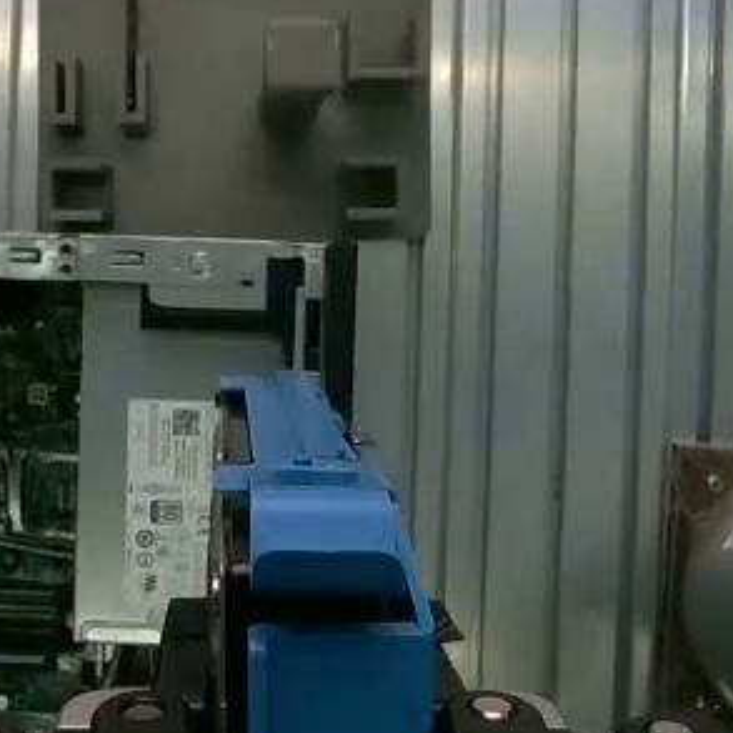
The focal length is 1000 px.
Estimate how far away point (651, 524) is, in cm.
53.1
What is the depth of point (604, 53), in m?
0.531
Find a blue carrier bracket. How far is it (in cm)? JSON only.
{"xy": [343, 626], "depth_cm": 11.7}
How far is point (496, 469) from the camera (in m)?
0.533
